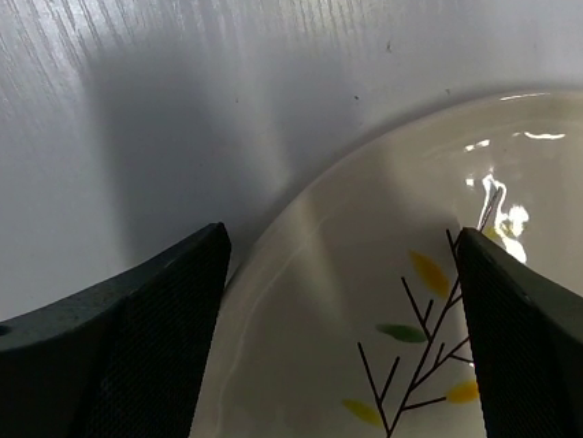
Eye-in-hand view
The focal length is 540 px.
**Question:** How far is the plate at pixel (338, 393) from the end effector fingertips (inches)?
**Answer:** 2.0 in.

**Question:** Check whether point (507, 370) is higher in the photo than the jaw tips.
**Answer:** No.

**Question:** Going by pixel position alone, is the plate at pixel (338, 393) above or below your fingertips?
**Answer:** Below.

